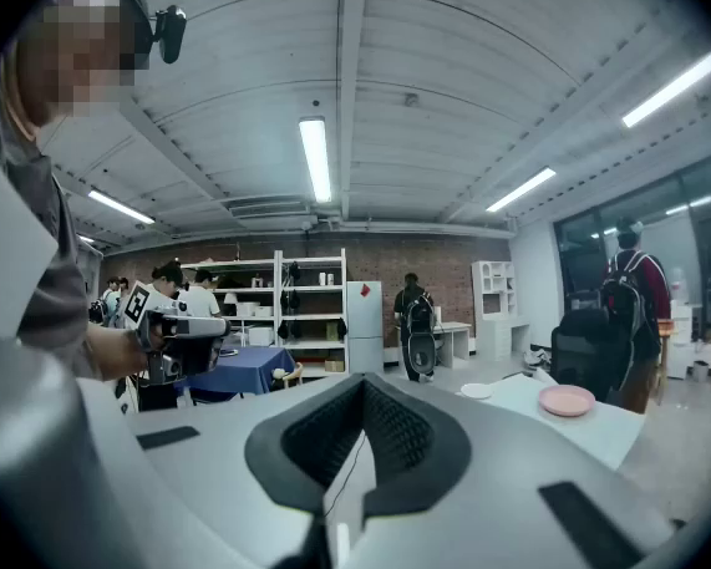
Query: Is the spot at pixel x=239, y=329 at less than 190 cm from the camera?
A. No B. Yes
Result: A. No
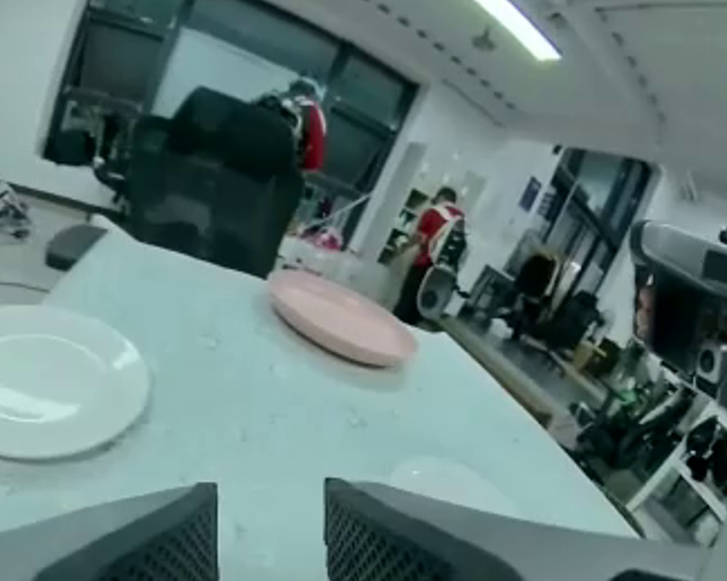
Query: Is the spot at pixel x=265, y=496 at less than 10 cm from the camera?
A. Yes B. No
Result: B. No
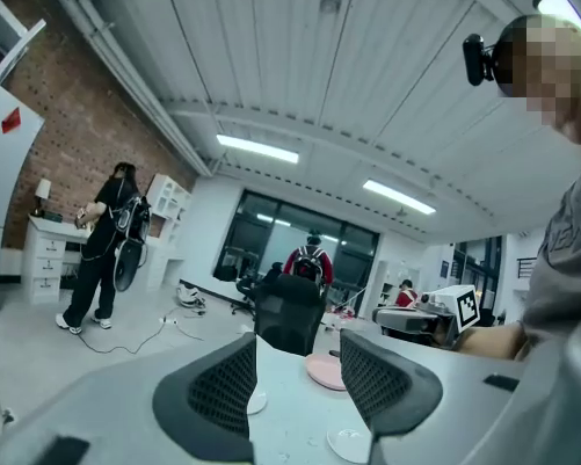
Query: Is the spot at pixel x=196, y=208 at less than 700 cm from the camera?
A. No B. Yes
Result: B. Yes
